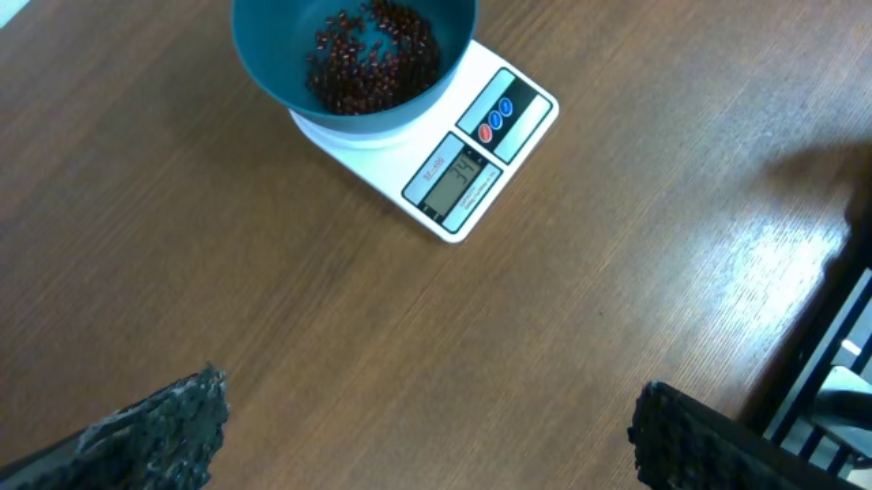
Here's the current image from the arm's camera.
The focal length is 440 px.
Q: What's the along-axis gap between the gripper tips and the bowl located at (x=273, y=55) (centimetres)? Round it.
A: Looks like 29 centimetres.
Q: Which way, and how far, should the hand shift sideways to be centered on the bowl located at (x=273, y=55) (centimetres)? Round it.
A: Roughly 12 centimetres left for the bowl located at (x=273, y=55).
